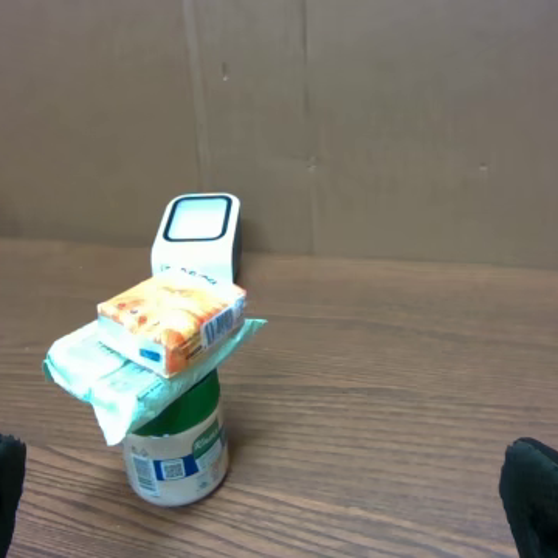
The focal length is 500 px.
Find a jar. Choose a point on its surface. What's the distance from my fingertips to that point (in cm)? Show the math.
Where the fingertips would meet: at (262, 461), depth ~ 9.5 cm
Jar: at (177, 447), depth ~ 29.0 cm
Ahead = object depth - fingertip depth = 29.0 - 9.5 = 19.5 cm
Right of the fingertips ~ -5.0 cm
Down from the fingertips ~ 6.3 cm
Distance = sqrt(ahead**2 + right**2 + down**2) = sqrt(19.5**2 + (-5.0)**2 + 6.3**2) = 21.1 cm
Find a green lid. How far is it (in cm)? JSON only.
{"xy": [194, 405], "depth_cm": 28.9}
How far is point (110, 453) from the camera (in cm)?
35.8
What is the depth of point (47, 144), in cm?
73.0
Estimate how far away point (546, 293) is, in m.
0.519
